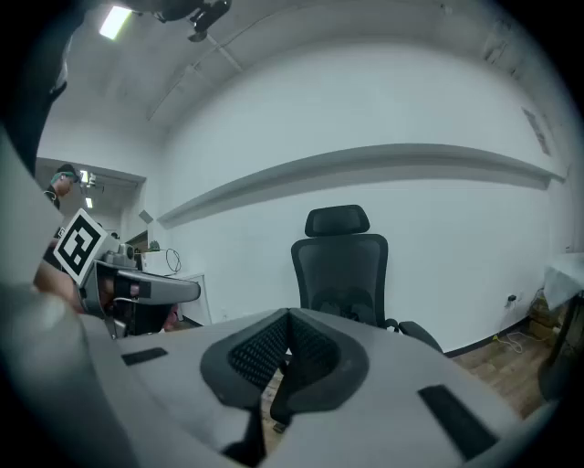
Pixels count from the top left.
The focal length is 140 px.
[request] Camera distance of the chair near <339, 264>?
[reply] The camera's distance to the chair near <339, 264> comes out to 68.1 cm.
[request] Next: pixel <370, 182> or pixel <243, 140>, which is closer to the camera?
[reply] In the comparison between pixel <370, 182> and pixel <243, 140>, the closer to the camera is pixel <370, 182>.
[request] how far pixel <332, 175> from the chair near <339, 264>
[reply] The 3D distance between pixel <332, 175> and the chair near <339, 264> comes to 53.5 cm.
[request] pixel <177, 140> further than 90 cm from cam
Yes or no?
[reply] yes
[request] Quick one: pixel <364, 249> nearer the lens than pixel <332, 175>? Yes or no?
[reply] yes
[request] how about pixel <382, 160>, is it farther than 160 cm from the camera
Yes or no?
[reply] no
[request] What depth would a depth sensor at the camera report for pixel <273, 249>?
[reply] Along the camera's viewing axis, pixel <273, 249> is 91.0 cm out.
